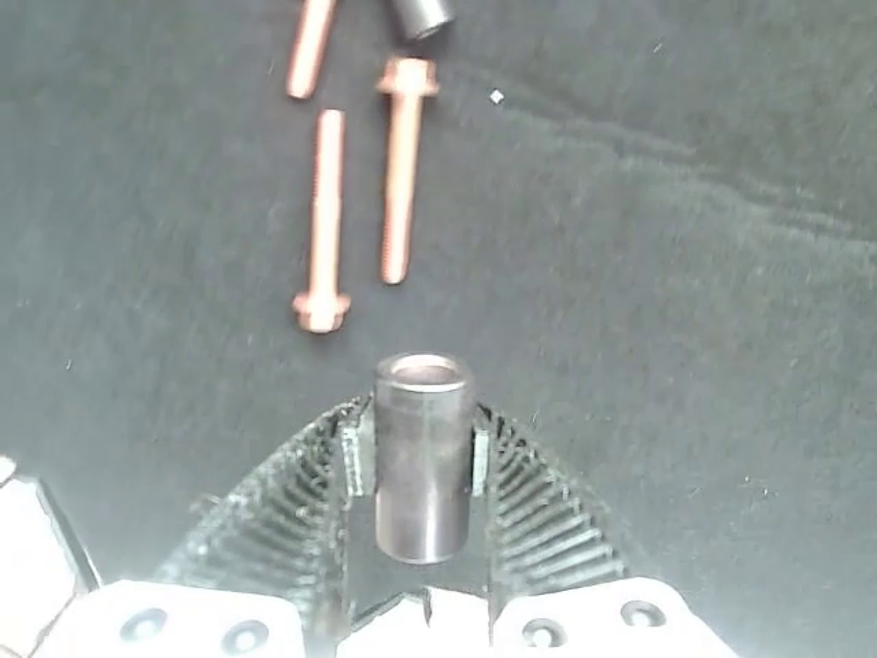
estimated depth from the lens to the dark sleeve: 11.9 centimeters
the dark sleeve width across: 1.9 centimeters
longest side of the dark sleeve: 4.1 centimeters
